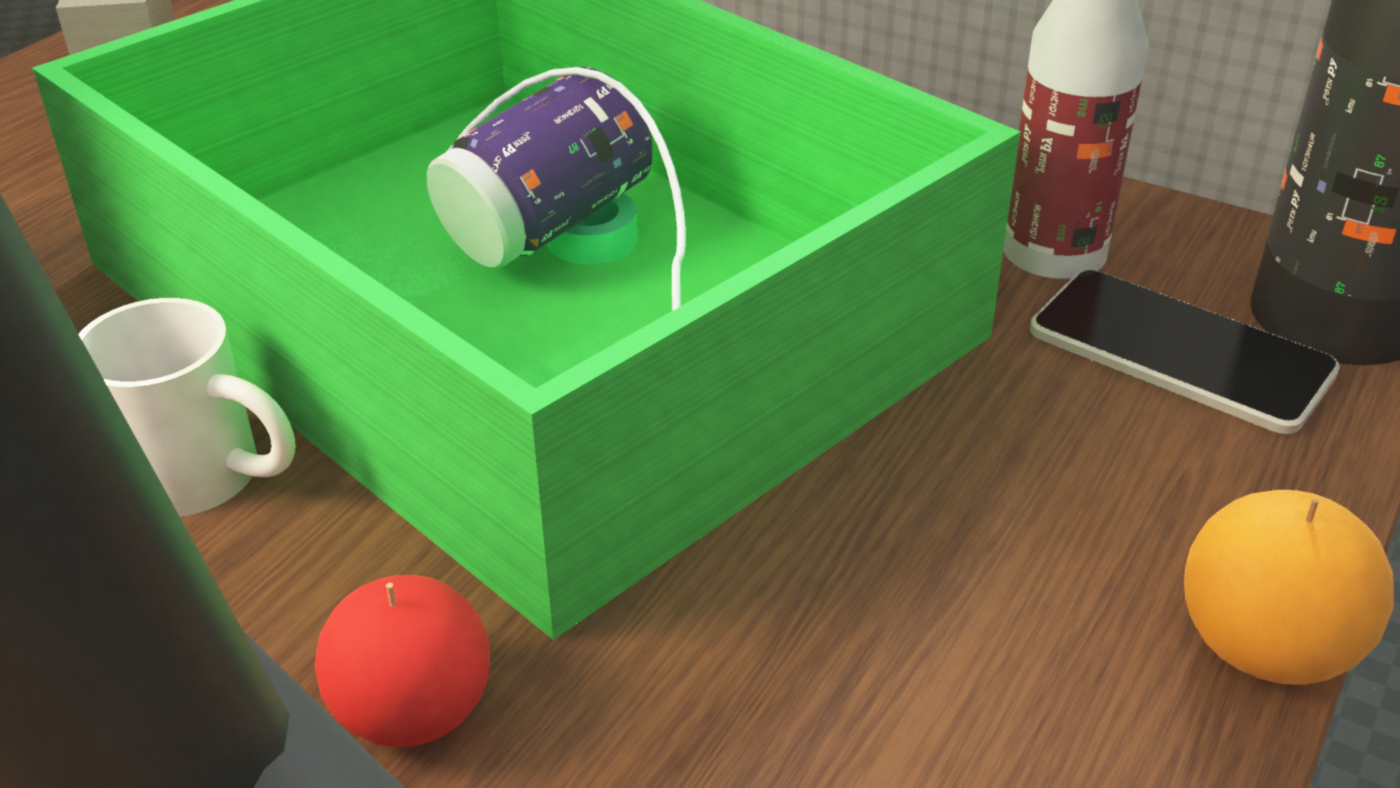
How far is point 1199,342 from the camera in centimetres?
76.1

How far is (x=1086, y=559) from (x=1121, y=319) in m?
0.177

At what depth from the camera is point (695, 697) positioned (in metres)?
0.590

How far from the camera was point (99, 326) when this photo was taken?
2.182ft

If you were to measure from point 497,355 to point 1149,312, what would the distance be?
1.120 feet

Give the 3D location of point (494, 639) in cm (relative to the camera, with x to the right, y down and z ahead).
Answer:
(-8.5, 10.1, 61.5)

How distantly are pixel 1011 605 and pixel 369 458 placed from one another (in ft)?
0.951

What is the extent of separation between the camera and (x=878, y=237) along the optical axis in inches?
25.86

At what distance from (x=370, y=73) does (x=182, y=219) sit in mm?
231

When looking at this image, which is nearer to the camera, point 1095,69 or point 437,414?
point 437,414

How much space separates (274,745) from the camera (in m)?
0.371

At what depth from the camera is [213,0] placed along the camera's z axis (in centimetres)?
112.2

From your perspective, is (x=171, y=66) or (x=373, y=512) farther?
(x=171, y=66)

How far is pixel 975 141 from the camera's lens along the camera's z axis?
0.698 metres

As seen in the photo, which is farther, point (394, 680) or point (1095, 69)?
point (1095, 69)

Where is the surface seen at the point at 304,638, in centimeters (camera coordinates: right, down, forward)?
(-16.4, 10.1, 61.6)

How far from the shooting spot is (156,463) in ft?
2.146

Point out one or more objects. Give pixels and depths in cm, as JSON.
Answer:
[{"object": "phone", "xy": [1187, 350], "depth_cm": 75.6}, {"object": "jar", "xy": [539, 168], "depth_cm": 76.6}]
